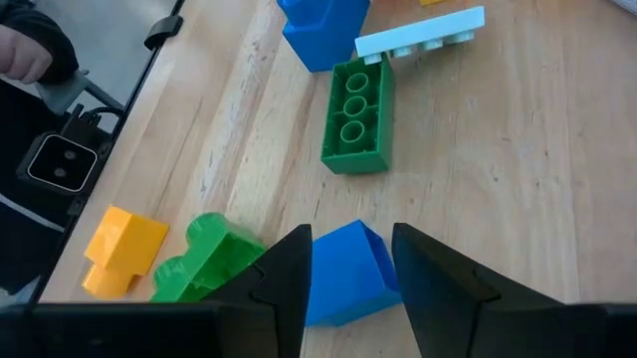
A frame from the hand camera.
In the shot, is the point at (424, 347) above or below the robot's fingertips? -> Below.
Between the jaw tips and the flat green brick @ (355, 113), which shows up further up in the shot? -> The flat green brick @ (355, 113).
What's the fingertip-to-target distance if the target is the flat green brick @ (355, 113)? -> 9.1 cm.
